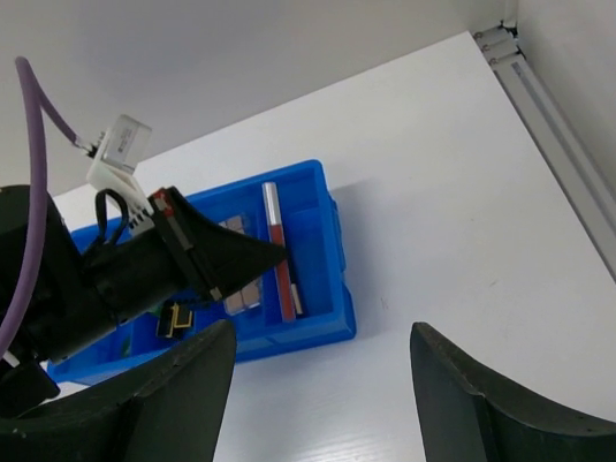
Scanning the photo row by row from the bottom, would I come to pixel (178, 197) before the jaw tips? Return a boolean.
False
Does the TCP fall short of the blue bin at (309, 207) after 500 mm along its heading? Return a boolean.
False
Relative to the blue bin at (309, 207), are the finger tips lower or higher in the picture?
Lower
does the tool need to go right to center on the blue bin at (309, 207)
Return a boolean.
False
